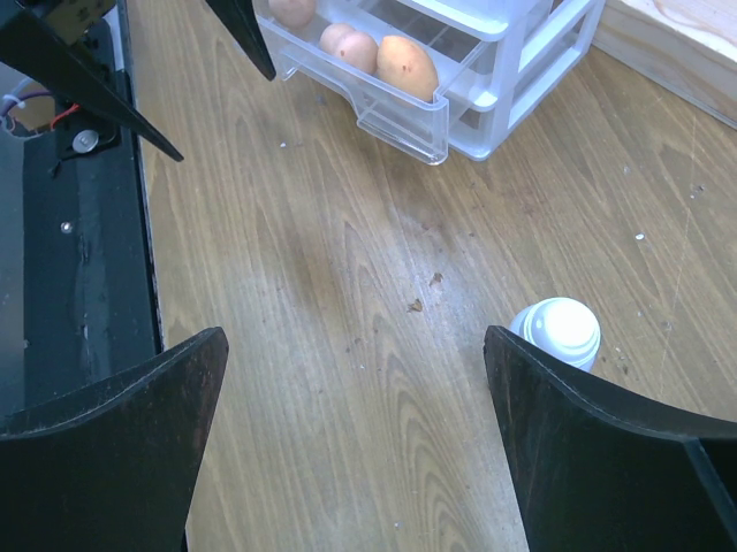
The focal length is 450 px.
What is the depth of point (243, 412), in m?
0.360
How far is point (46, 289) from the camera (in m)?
0.429
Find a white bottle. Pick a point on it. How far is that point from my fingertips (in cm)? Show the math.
Where the fingertips would meet: pixel (353, 338), depth ≈ 14.9 cm
White bottle: pixel (559, 324), depth ≈ 19.7 cm
Forward = object depth - fingertip depth = 19.7 - 14.9 = 4.8 cm
Right of the fingertips ≈ 8.8 cm
Down from the fingertips ≈ 0.1 cm
Total distance = √(forward² + right² + down²) = √(4.8² + 8.8² + 0.1²) = 10.0 cm
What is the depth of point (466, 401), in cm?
33.7
